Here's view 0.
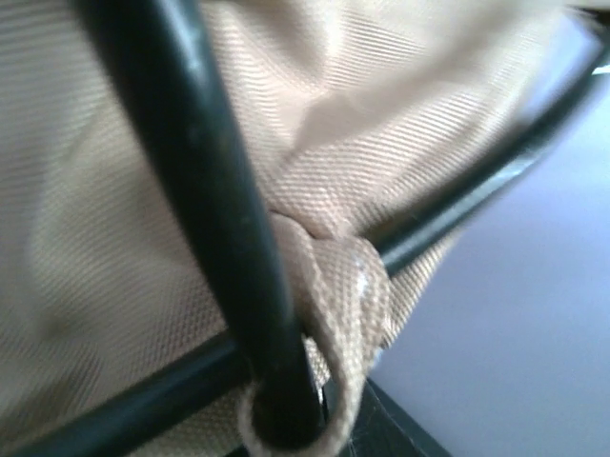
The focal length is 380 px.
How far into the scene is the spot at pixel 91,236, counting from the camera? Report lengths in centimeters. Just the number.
15.7

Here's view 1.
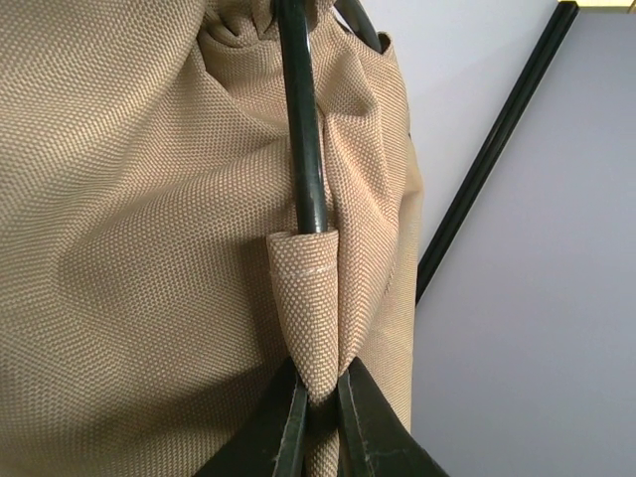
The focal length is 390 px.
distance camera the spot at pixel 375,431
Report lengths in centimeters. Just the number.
5.8

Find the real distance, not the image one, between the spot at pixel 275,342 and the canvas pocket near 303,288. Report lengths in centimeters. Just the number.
2.4

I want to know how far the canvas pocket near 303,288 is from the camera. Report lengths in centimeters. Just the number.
7.9

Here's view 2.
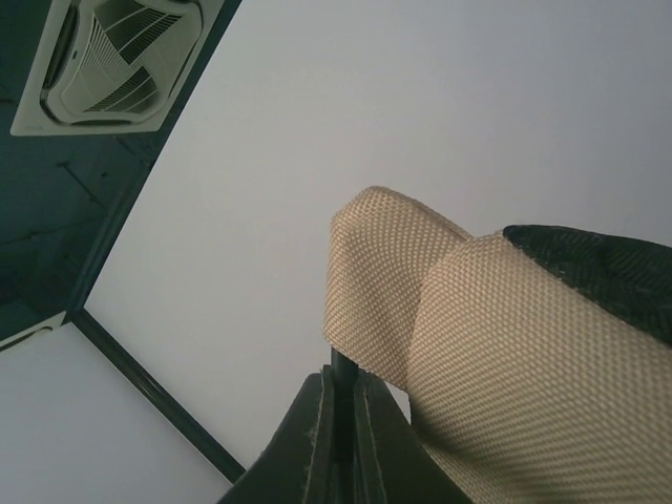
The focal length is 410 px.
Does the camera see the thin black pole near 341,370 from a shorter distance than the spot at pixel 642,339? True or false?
false

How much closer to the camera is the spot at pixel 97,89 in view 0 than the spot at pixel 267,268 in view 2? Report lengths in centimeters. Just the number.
58.6

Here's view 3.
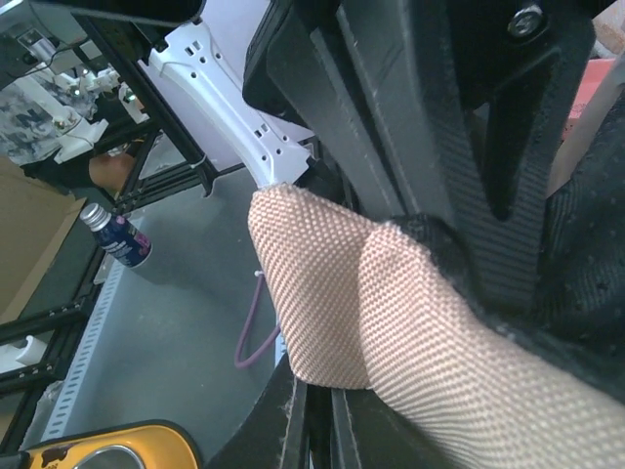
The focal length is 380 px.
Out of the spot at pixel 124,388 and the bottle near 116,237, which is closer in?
spot at pixel 124,388

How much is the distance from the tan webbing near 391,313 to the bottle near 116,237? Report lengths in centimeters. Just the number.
71.3

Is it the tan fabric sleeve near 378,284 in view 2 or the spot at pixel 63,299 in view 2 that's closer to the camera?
tan fabric sleeve near 378,284 in view 2

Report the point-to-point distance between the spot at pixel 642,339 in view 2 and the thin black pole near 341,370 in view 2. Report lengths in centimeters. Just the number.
5.2

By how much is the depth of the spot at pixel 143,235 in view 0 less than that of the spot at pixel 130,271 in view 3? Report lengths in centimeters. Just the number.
56.7

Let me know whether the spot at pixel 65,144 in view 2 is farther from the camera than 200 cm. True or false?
true

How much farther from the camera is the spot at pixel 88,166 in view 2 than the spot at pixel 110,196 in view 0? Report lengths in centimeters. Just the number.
279.8

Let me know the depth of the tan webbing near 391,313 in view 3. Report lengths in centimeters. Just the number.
6.1

